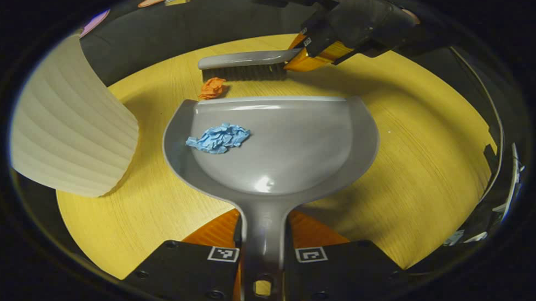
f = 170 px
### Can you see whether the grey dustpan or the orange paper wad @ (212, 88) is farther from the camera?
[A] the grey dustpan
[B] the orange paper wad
B

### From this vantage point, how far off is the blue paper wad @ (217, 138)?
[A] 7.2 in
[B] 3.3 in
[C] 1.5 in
A

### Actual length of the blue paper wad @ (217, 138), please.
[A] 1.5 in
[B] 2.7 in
B

